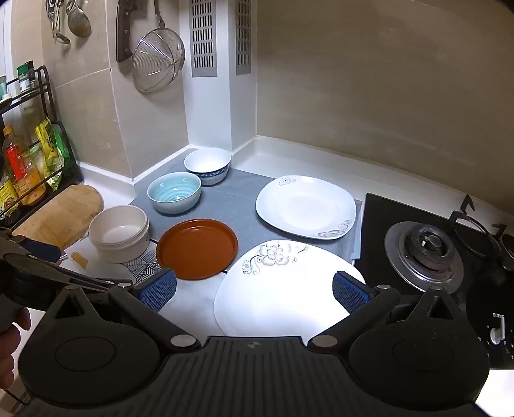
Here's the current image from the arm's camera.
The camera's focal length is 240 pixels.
camera-frame move from the strainer near (159, 54) to the light-blue ribbed bowl near (173, 193): 22 mm right, 301 mm down and 123 mm forward
Which way the brown round plate near (199, 248) moves to reach the big floral plate near (298, 204), left or right in the image: right.
To place the gas burner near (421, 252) at the strainer, the robot would have to move it horizontally to the left in the image.
the light-blue ribbed bowl near (173, 193) is the destination; in depth from the camera, the gas burner goes farther
